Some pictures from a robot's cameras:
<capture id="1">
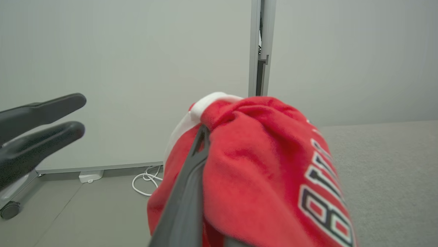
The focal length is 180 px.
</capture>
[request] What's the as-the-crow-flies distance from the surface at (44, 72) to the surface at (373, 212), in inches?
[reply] 36.4
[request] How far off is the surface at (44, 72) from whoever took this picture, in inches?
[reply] 22.9
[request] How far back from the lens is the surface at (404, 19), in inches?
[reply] 23.7
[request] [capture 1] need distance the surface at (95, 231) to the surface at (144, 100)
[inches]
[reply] 18.9
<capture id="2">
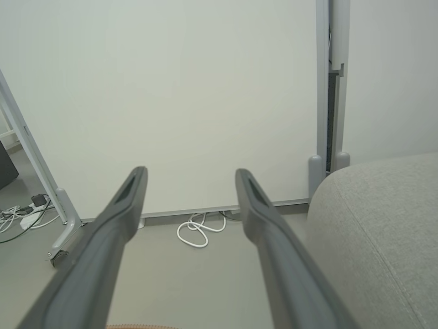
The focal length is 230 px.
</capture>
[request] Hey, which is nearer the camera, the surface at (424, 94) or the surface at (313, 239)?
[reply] surface at (313, 239)
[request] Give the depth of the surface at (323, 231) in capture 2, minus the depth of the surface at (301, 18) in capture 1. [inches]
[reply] -6.7
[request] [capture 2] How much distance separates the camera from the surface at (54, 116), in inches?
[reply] 27.5
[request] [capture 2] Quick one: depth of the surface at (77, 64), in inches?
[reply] 24.6
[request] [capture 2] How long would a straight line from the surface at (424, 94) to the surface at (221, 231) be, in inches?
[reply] 28.7
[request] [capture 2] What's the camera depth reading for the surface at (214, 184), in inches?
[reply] 31.5
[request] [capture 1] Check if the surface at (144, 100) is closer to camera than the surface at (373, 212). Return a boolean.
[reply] false
